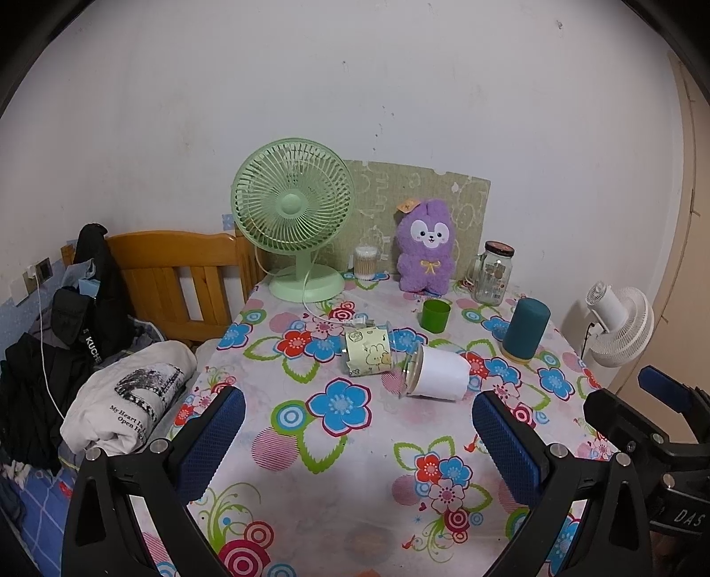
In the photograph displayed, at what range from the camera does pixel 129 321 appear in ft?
2.250

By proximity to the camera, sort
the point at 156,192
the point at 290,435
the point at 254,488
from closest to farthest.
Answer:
the point at 254,488 → the point at 290,435 → the point at 156,192

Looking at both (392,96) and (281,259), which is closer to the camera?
(392,96)

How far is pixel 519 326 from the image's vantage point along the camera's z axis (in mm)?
399

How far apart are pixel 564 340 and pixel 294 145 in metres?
0.670

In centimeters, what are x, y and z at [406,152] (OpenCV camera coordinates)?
(11.5, -36.9, 55.6)

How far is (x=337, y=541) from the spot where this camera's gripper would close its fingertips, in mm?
192

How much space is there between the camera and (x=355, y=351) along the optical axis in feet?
1.178

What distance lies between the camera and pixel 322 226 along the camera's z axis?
46.1cm

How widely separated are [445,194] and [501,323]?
0.336 metres

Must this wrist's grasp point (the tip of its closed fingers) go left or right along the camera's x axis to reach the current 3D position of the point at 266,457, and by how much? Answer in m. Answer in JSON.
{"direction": "left", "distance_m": 0.102}

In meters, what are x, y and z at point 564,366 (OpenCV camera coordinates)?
(0.400, 0.109, 0.408)

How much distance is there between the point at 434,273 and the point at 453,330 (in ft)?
0.500

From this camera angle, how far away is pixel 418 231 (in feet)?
1.911

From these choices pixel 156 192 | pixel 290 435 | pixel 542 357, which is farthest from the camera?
pixel 156 192

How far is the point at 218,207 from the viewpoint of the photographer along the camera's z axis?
60.7 cm

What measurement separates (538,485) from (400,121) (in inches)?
26.44

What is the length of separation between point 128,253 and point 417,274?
33.96 inches

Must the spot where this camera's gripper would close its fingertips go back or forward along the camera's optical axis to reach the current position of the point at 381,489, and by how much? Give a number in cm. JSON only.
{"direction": "forward", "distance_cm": 11.0}

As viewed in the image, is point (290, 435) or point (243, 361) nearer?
point (290, 435)

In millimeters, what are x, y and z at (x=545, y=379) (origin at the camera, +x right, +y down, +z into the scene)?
(325, 121, 380)

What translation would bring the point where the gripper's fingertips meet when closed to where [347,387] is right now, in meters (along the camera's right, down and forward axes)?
(-0.014, 0.072, 0.238)

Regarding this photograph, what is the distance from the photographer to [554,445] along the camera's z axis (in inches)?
2.47

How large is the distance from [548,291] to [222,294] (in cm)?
100.8

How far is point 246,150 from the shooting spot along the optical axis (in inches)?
21.22

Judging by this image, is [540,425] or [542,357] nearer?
[540,425]

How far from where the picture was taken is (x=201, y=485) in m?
0.064
